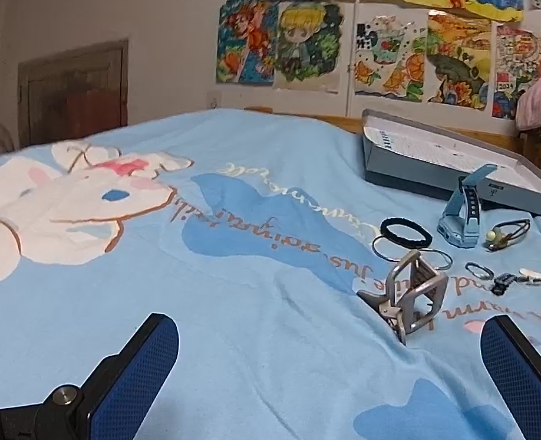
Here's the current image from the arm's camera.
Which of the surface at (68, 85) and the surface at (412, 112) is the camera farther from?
The surface at (68, 85).
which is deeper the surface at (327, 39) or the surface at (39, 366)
The surface at (327, 39).
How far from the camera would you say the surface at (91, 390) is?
0.07 meters.
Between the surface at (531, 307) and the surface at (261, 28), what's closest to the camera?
The surface at (531, 307).
